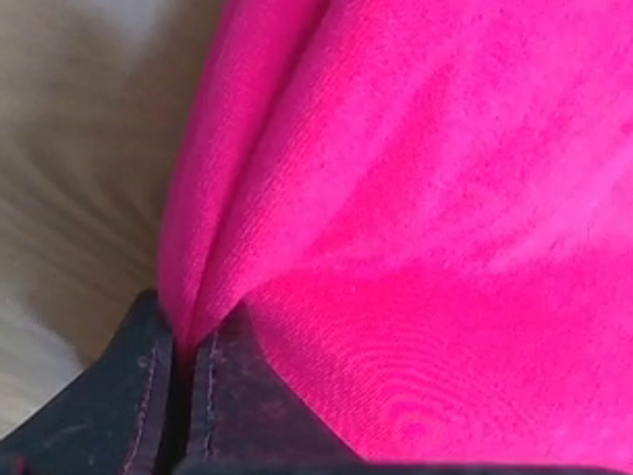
Q1. Give me the depth of the spot at (x=335, y=198). Answer in inches. Number only.
A1. 6.1

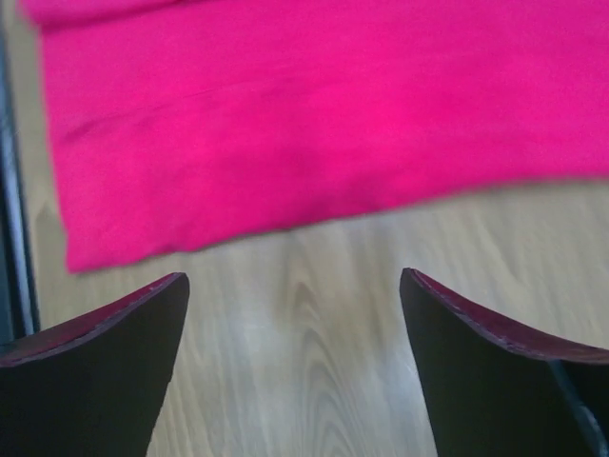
Q2. Give me the depth of the spot at (x=310, y=17). Answer in inches. Number only.
A2. 10.1

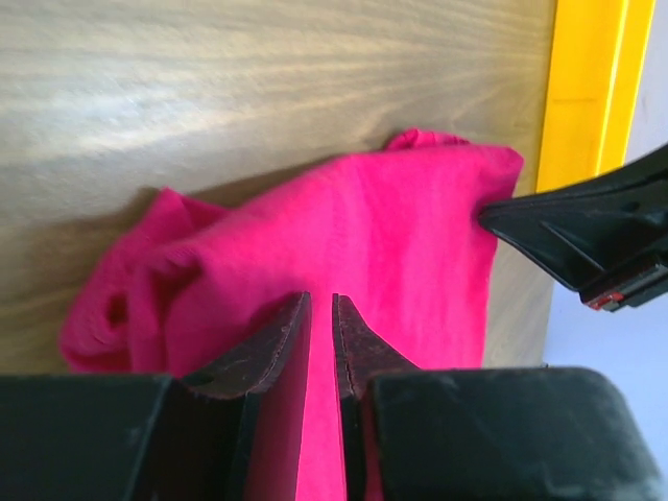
Q3. Give me the depth of the spot at (x=469, y=182). Answer in inches. Number only.
A3. 9.6

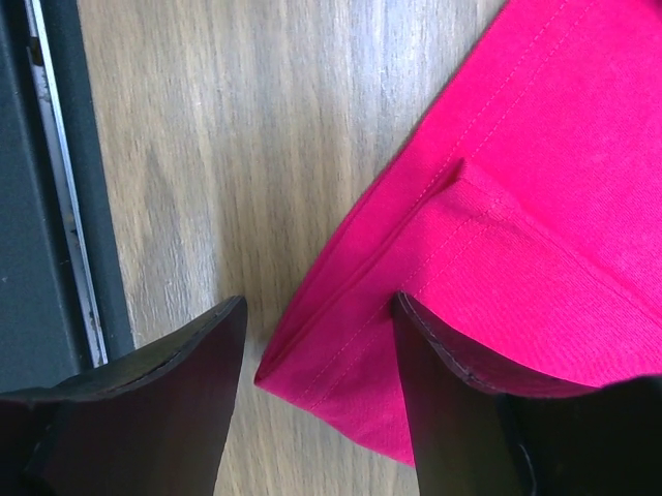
Q4. Give me the depth of the spot at (x=585, y=197). Answer in inches. Number only.
A4. 5.5

